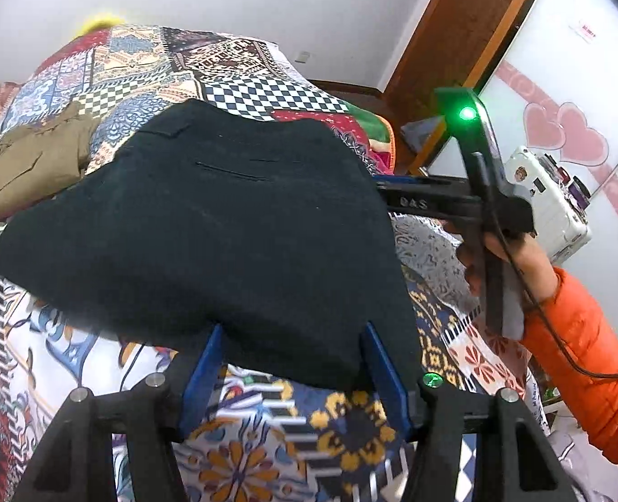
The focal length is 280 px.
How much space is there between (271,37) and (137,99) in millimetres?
1521

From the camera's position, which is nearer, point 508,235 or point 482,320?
point 508,235

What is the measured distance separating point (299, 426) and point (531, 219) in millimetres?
186

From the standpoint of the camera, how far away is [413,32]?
157.0cm

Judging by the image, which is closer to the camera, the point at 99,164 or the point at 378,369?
the point at 378,369

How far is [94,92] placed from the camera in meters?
0.330

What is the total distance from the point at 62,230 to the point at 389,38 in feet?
7.961

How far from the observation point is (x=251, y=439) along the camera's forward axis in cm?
10.0

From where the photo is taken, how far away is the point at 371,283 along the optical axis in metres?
0.144

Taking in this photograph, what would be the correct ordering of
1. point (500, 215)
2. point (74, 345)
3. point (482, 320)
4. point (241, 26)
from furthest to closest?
point (241, 26)
point (482, 320)
point (500, 215)
point (74, 345)

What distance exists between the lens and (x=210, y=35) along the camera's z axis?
50.8 centimetres

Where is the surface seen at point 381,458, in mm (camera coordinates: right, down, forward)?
(36, 99, 102)

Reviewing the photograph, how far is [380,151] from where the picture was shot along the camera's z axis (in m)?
0.472

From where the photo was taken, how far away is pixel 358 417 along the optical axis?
0.118 meters

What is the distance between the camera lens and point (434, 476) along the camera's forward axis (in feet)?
0.132

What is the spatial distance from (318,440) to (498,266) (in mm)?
185

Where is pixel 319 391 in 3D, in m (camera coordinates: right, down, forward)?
(0.006, 0.069, 0.124)

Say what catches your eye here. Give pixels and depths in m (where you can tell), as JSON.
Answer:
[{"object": "folded black pants", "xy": [203, 236], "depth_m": 0.130}, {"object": "patchwork bedspread", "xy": [248, 462], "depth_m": 0.093}, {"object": "white wardrobe door", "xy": [587, 100]}, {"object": "orange sleeve", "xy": [587, 335]}]
